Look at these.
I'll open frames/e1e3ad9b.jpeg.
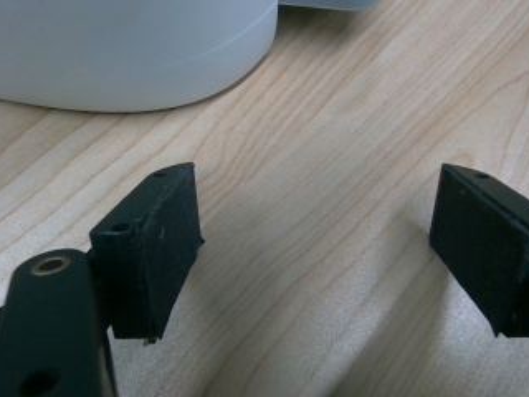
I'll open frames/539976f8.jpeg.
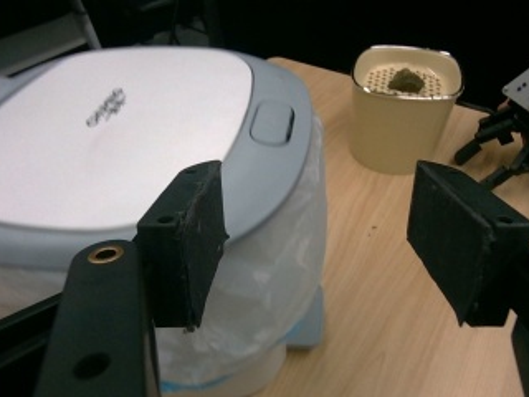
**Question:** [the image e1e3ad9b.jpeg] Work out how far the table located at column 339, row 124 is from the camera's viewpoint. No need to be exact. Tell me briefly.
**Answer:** 120 mm or so.

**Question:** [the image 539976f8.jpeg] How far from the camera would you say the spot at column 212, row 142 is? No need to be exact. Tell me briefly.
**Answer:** 185 mm from the camera.

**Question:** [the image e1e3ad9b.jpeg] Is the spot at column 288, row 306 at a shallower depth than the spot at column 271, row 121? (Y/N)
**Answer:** Y

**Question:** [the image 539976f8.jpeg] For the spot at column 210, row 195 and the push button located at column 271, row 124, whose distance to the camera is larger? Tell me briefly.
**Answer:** The push button located at column 271, row 124.

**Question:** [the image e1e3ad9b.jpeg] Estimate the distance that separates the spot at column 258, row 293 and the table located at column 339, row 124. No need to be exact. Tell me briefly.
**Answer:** approx 62 mm

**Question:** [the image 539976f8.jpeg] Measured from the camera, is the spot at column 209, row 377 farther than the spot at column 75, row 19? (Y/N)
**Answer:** N

